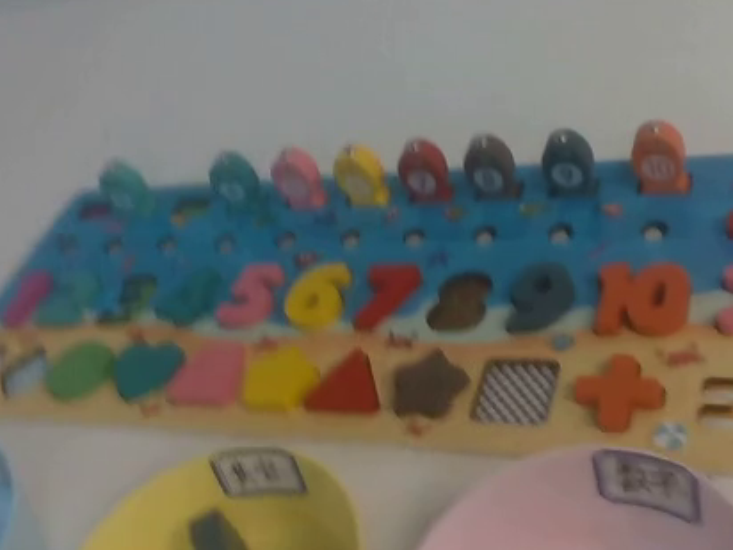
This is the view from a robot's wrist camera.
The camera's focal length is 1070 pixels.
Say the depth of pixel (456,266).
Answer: Looks like 0.528 m.
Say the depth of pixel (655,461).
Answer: Looks like 0.368 m.
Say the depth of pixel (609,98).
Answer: Looks like 0.601 m.
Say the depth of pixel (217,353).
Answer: Looks like 0.541 m.
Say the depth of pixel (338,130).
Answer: Looks like 0.673 m.
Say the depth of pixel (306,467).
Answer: Looks like 0.424 m.
